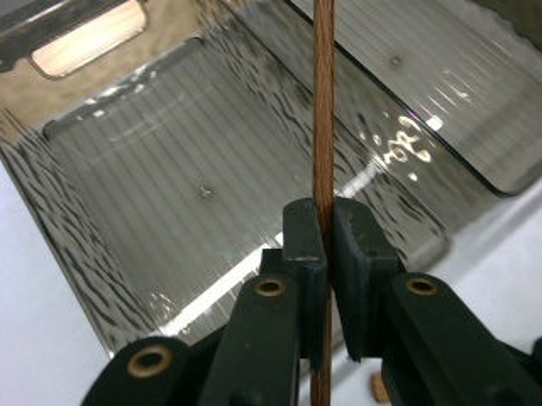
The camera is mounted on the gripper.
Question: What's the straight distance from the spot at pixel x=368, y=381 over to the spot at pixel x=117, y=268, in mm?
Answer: Roughly 174 mm.

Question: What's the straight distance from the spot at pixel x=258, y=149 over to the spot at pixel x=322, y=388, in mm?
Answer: Roughly 197 mm.

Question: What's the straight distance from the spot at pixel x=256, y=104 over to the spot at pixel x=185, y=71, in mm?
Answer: Roughly 69 mm.

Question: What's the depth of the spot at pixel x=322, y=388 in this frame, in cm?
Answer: Roughly 9.9 cm.

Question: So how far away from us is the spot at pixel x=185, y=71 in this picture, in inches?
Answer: Roughly 12.1 in.

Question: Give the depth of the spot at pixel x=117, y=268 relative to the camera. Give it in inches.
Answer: Roughly 9.7 in.

